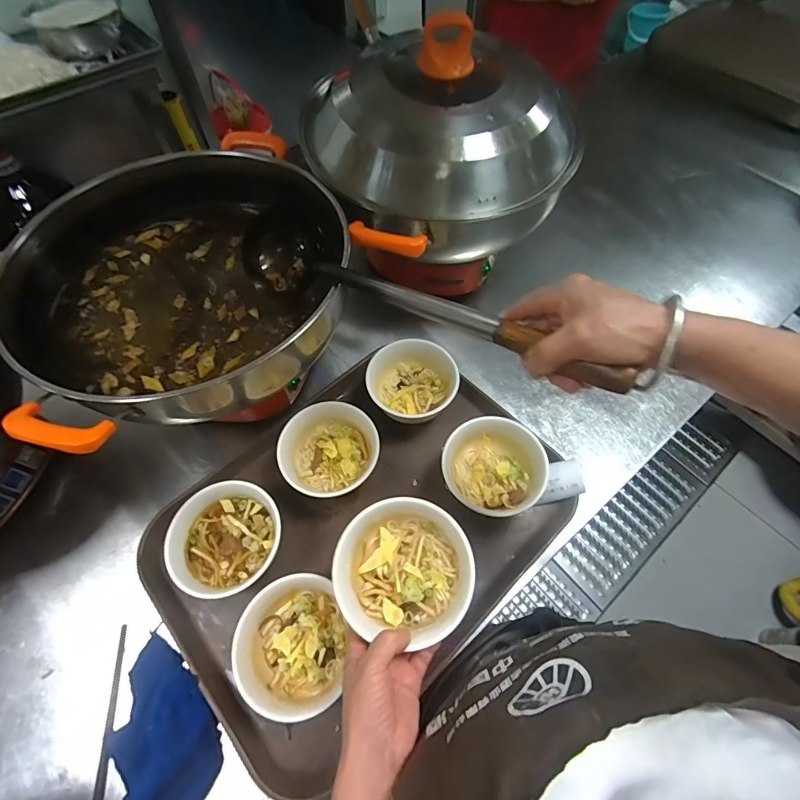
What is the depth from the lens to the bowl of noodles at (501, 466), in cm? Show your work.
Edges: (440, 466), (549, 466)
Real size parallel to the image plane ≈ 14.3 cm
Size in pixels = 549 - 440 = 109 px
Focal length ≈ 410 px
Depth = focal length · real size / size in pixels = 410 · 14.3 / 109 = 53.8 cm
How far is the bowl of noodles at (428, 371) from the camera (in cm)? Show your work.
Edges: (364, 379), (460, 379)
Real size parallel to the image plane ≈ 14.0 cm
Size in pixels = 460 - 364 = 96 px
Depth = focal length · real size / size in pixels = 410 · 14.0 / 96 = 59.8 cm
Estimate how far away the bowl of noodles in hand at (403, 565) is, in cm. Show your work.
Edges: (407, 497), (407, 652)
Real size parallel to the image plane ≈ 15.0 cm
Size in pixels = 652 - 497 = 155 px
Depth = focal length · real size / size in pixels = 410 · 15.0 / 155 = 39.7 cm
